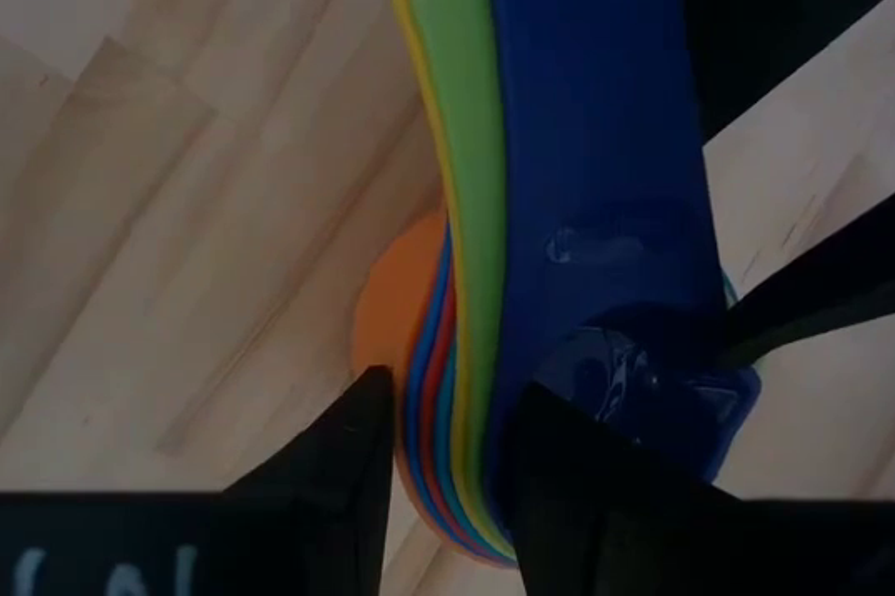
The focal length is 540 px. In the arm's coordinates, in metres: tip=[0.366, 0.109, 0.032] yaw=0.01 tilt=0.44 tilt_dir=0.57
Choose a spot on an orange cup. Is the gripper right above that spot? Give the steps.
Orange cup: pixel (389, 305)
Spot straight below the gripper: (375, 350)
Error right in the image: about -0.007 m, after correcting for the viewing angle (in raw pixels, the point is right of the landing spot)
Error up in the image: about 0.016 m
Image right, in the arm's axes = (cos(yaw), sin(yaw)) = (cos(0.01), sin(0.01)) = (1.000, 0.010)
Image up, in the arm's axes = (-sin(yaw), cos(yaw)) = (-0.010, 1.000)
Move = error right * image right + error up * image up = -0.007 * (1.000, 0.010) + 0.016 * (-0.010, 1.000) = (-0.007, 0.016) m
New position = tip + move = (0.366, 0.109) + (-0.007, 0.016) = (0.359, 0.125) m
Distance to move = sqrt((-0.007)^2 + 0.016^2) = 0.017 m
Lined up (within 0.02 m)? 0.017 < 0.02, so yes
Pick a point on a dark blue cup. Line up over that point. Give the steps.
Dark blue cup: pixel (595, 195)
Spot straight below the gripper: (375, 350)
Error right in the image: about 0.010 m
Error up in the image: about 0.038 m
Image right, in the arm's axes = (cos(yaw), sin(yaw)) = (cos(0.01), sin(0.01)) = (1.000, 0.010)
Image up, in the arm's axes = (-sin(yaw), cos(yaw)) = (-0.010, 1.000)
Move = error right * image right + error up * image up = 0.010 * (1.000, 0.010) + 0.038 * (-0.010, 1.000) = (0.010, 0.038) m
New position = tip + move = (0.366, 0.109) + (0.010, 0.038) = (0.376, 0.147) m
Distance to move = sqrt(0.010^2 + 0.038^2) = 0.039 m
Already lined up (within 0.02 m)? 0.039 >= 0.02, so no
